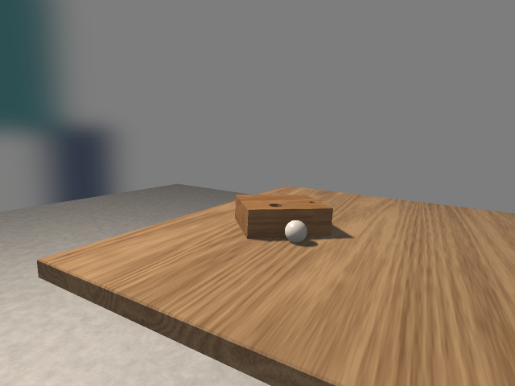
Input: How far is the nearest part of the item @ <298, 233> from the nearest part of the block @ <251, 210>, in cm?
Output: 0.6 cm
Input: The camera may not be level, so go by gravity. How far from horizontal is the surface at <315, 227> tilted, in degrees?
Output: 90°
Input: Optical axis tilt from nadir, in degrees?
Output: 80°
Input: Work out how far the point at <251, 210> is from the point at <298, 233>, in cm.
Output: 9.3 cm
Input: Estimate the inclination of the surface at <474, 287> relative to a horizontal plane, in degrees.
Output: 0°
